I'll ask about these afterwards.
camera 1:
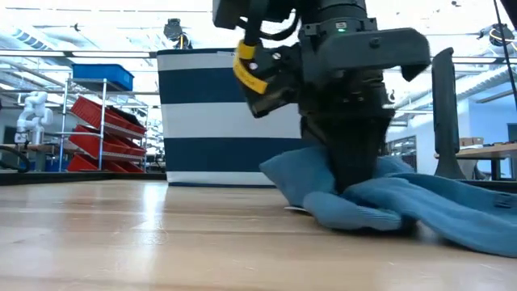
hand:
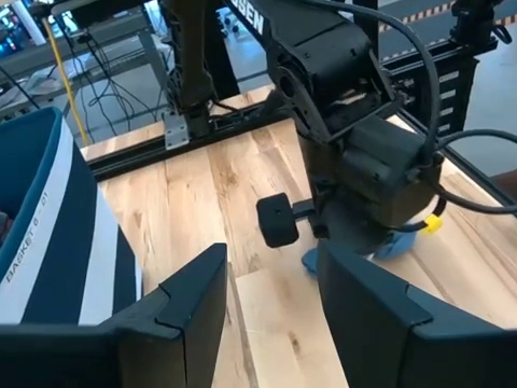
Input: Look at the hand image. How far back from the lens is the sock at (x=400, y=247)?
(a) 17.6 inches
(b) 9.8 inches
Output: a
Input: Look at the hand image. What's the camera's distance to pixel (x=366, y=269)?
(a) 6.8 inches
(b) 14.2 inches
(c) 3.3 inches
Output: c
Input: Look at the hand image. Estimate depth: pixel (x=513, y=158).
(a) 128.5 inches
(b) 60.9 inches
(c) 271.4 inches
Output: b
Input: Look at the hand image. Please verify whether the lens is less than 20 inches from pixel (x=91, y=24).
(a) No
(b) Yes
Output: a
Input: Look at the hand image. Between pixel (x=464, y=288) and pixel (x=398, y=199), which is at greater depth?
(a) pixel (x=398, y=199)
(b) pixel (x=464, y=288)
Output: b
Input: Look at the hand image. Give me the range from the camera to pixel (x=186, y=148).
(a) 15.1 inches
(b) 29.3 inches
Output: b
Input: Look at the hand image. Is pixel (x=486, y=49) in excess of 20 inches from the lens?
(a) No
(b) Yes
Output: b
